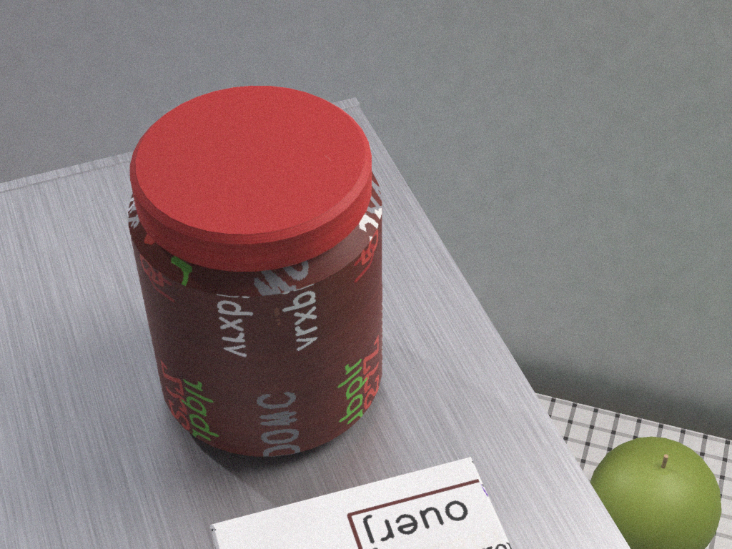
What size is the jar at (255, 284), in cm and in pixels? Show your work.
True size: about 12.1 cm
Endpoints: (255, 86), (255, 455)
Size in pixels = 455 - 86 = 369 px
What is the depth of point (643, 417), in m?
0.842
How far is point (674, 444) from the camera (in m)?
0.717
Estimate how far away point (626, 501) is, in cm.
69.5
